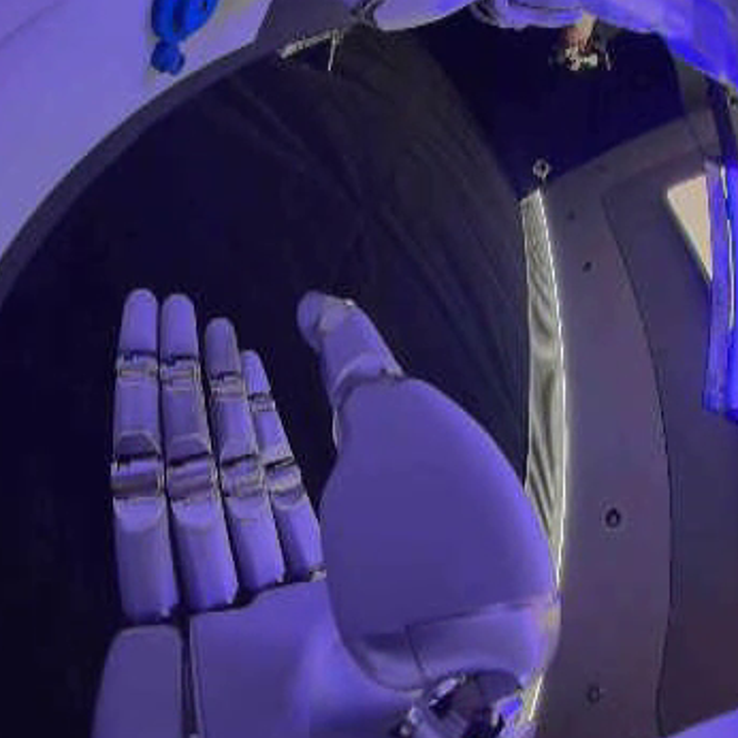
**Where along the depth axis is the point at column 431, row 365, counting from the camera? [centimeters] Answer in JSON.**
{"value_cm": 104.5}

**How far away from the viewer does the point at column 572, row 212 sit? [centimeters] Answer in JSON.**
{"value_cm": 211.6}

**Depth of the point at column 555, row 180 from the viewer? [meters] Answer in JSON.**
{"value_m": 2.361}

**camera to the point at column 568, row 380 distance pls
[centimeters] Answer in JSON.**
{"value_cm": 179.8}

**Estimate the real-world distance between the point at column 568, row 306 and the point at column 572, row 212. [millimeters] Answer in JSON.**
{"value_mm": 776}

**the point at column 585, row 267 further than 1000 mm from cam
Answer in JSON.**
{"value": true}

